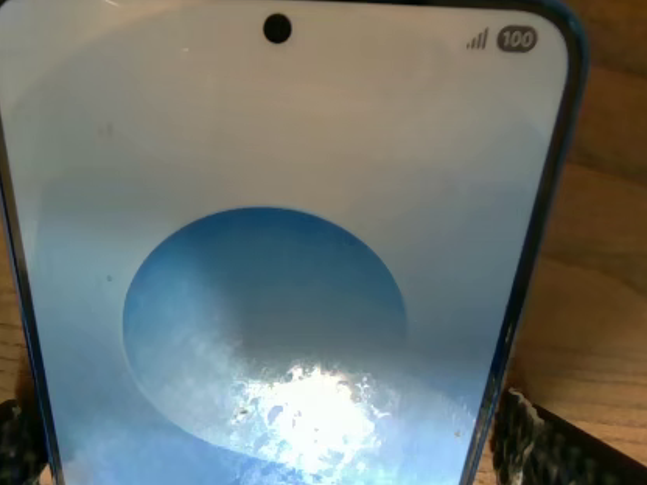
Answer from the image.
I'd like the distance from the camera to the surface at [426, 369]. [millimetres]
80

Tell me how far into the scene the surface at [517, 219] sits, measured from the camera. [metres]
0.072

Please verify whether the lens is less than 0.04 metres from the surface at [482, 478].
no

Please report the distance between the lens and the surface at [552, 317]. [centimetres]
8.9

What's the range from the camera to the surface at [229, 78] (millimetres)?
61

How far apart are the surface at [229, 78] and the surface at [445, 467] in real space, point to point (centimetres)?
7.2

